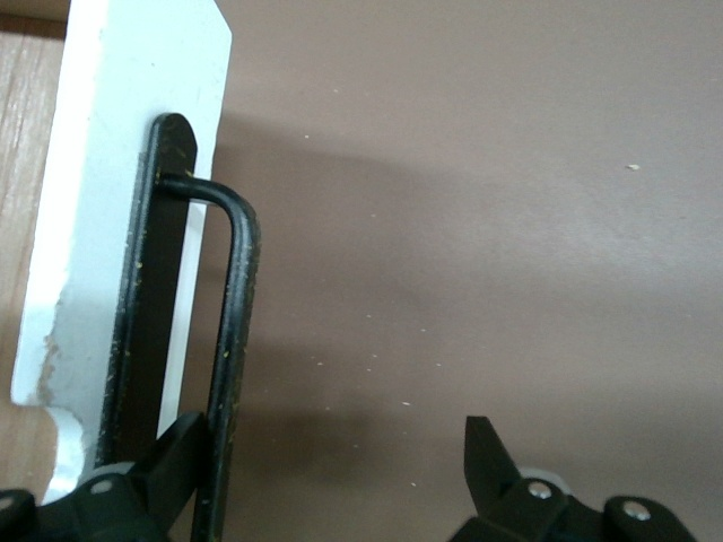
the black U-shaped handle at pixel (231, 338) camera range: 13.7 cm.
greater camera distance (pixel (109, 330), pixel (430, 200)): Pixel (430, 200).
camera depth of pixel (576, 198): 28.5 cm.
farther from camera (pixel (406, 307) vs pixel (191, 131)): Pixel (406, 307).
